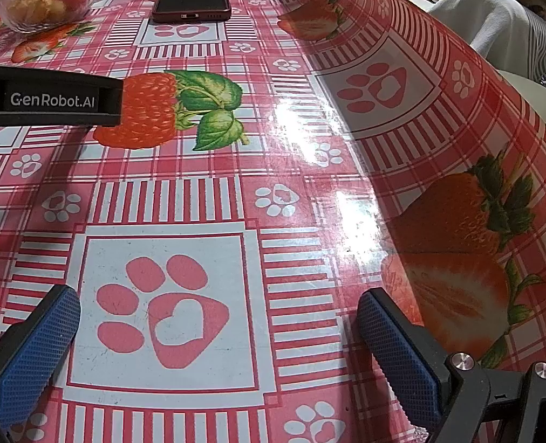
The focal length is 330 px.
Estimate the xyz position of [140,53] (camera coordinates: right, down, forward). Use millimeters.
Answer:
(-97, -127, 212)

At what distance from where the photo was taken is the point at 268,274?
0.123m

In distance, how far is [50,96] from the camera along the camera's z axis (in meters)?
0.087

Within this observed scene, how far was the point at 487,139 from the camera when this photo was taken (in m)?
0.125

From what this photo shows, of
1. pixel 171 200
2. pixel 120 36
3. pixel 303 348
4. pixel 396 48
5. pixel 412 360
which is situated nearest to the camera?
pixel 412 360

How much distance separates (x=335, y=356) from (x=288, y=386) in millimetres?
19

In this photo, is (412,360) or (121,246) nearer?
(412,360)

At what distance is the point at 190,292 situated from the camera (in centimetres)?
11.4

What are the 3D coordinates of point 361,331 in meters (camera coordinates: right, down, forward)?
(0.032, 0.039, 0.112)

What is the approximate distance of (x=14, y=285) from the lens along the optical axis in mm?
100

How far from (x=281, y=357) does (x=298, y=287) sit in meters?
0.027

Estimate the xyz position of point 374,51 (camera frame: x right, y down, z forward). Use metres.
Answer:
(0.073, -0.111, 0.197)

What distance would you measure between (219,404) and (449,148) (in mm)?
146

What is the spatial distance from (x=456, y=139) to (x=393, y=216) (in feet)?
0.166

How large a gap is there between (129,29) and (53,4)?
0.087 metres

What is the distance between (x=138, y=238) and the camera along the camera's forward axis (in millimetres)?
124

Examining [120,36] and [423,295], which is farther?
[120,36]

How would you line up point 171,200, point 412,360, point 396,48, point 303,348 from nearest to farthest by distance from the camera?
point 412,360, point 303,348, point 171,200, point 396,48

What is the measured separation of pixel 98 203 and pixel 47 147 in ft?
0.184

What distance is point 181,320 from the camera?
10.8 centimetres

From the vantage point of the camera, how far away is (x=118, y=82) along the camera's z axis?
0.364 feet

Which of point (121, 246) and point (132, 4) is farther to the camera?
point (132, 4)

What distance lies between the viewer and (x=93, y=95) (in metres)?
0.105
